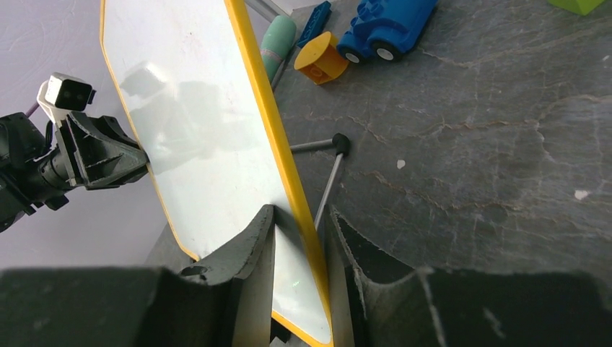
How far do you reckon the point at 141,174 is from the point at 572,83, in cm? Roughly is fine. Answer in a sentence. The direct distance between the point at 141,174 and the point at 572,83 works out to 44 cm.
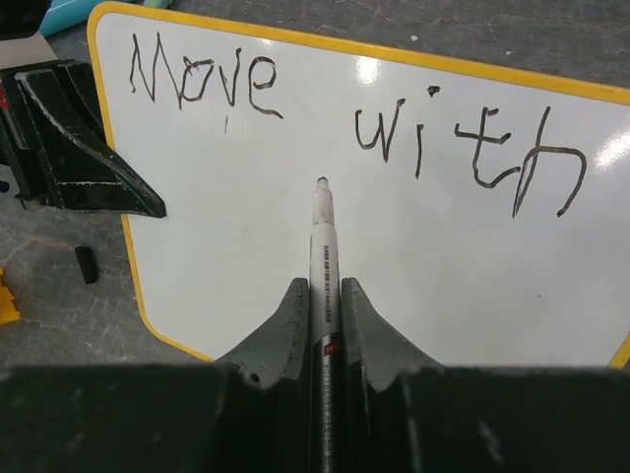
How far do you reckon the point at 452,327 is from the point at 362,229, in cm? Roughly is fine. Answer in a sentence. The direct distance between the point at 452,327 and the point at 362,229 works out to 8 cm.
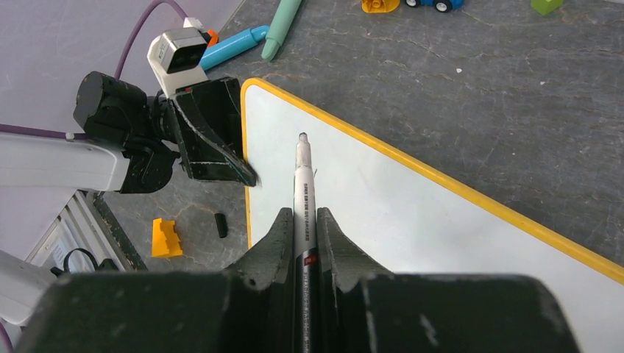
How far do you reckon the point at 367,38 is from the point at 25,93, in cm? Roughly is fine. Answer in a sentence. The direct distance between the point at 367,38 and the point at 25,93 works out to 60 cm.
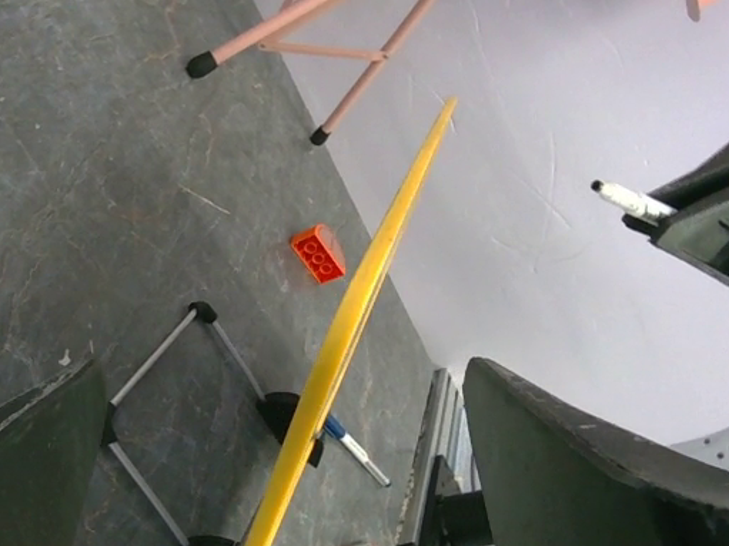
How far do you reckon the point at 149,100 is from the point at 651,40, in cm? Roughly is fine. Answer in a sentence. The direct distance between the point at 149,100 and the point at 651,40 works out to 61 cm.
